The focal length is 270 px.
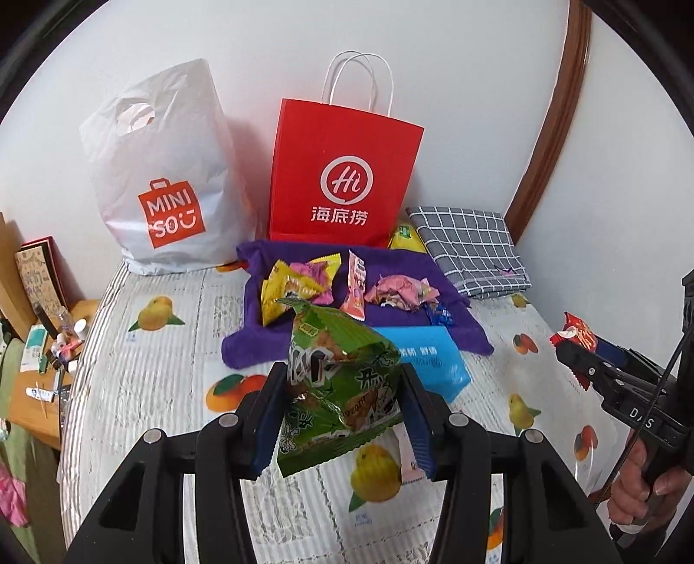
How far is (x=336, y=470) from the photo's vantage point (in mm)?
226

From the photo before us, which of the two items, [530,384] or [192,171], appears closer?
[192,171]

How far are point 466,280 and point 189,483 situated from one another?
0.536 metres

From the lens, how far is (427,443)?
0.068m

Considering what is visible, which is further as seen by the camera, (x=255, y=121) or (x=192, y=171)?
(x=255, y=121)

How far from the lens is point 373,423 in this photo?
103 mm

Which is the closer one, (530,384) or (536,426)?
(536,426)

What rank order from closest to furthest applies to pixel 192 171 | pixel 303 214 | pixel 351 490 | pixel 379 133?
pixel 351 490 < pixel 192 171 < pixel 379 133 < pixel 303 214

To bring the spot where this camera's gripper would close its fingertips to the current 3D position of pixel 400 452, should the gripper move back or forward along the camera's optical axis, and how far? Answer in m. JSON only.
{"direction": "forward", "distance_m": 0.109}

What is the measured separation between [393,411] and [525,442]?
0.202 ft

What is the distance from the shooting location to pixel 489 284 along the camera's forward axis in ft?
1.640

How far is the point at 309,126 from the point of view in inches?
12.44

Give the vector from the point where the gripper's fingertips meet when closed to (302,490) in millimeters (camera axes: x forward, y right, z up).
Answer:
(72, -37, -141)

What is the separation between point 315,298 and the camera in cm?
32.3

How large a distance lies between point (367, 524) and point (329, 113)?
0.492m

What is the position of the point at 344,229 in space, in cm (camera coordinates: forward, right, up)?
(45.6, 0.4, 12.6)

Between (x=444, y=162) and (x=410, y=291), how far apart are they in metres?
0.364

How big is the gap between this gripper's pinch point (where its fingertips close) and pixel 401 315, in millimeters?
296

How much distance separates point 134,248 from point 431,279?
514 millimetres

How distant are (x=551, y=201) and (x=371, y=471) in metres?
0.805

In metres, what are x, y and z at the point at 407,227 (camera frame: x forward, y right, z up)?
(0.551, 0.140, 0.161)

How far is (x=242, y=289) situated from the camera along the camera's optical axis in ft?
1.255

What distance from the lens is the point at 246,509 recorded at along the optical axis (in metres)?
0.175

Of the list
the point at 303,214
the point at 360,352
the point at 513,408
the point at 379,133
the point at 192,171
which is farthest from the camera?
the point at 303,214

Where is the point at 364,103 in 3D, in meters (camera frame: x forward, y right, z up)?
(0.392, 0.040, 0.366)

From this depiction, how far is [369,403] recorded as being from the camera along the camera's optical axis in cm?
9.7

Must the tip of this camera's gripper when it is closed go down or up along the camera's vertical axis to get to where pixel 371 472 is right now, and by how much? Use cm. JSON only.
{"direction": "down", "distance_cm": 13.7}
